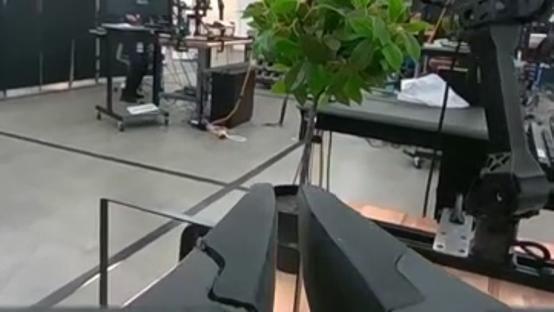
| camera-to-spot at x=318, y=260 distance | 9 cm |
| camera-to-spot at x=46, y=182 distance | 295 cm |
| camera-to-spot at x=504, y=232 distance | 71 cm |
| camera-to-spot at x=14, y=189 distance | 281 cm |
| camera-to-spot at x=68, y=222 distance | 250 cm |
